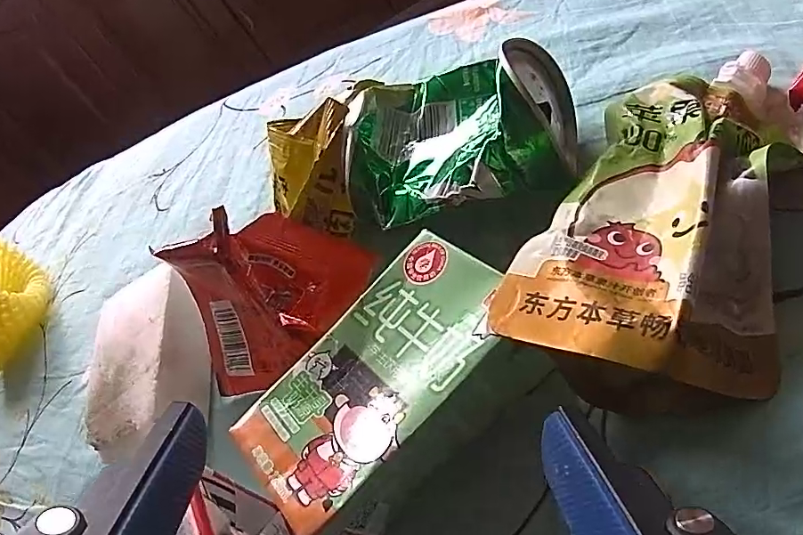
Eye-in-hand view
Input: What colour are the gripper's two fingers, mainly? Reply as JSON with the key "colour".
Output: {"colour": "blue"}
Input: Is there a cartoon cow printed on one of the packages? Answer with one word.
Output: Yes
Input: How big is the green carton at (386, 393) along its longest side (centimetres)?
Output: 7.6cm.
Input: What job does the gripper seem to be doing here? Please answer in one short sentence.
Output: It seems to be picking up or sorting used packaging and other rubbish.
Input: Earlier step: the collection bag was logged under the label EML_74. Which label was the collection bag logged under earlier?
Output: Label EML_74
